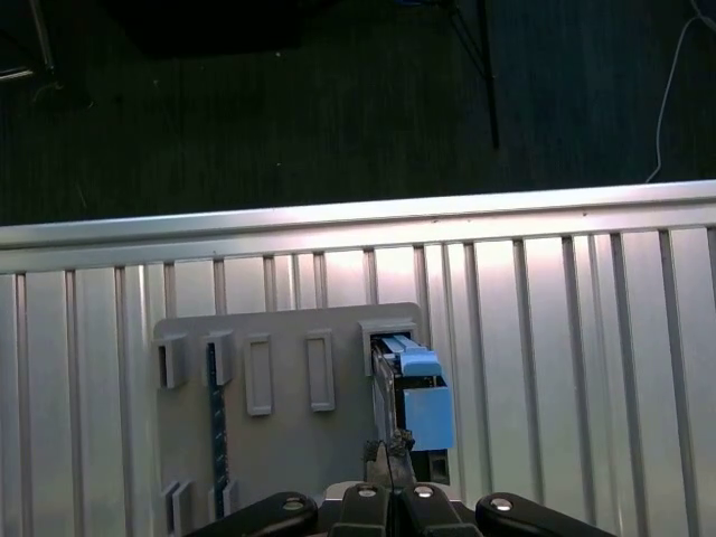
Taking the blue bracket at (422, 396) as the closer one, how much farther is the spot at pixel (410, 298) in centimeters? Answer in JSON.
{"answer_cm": 16.0}

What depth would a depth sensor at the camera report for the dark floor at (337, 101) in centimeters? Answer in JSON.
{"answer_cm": 119.4}

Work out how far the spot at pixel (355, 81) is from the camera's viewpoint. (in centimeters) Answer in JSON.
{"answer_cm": 119.9}

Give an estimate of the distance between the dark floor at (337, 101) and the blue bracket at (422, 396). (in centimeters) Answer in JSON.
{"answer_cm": 113.3}

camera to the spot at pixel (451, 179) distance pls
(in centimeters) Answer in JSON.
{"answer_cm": 117.7}

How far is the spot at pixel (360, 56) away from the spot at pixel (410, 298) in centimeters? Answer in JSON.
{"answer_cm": 105.3}

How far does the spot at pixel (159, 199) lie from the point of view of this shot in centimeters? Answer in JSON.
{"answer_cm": 117.0}

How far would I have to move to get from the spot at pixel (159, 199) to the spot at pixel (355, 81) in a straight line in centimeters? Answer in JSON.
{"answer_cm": 61.5}

